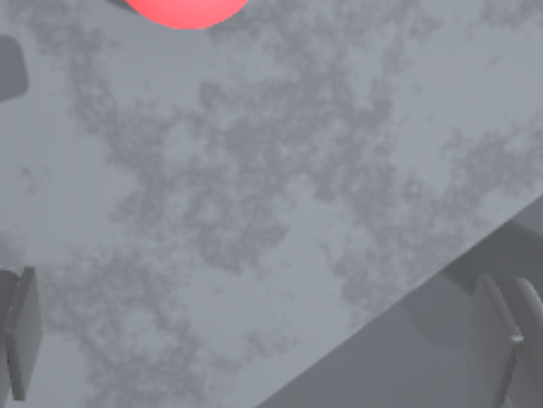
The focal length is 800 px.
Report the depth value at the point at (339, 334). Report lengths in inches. approximately 16.7 in
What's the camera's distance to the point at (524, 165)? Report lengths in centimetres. approximately 42.3 cm
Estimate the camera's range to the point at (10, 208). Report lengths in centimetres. approximately 37.0 cm
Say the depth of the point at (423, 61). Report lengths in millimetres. approximately 397 mm
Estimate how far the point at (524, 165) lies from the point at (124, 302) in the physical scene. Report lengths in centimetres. approximately 21.5 cm
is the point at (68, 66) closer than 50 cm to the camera yes
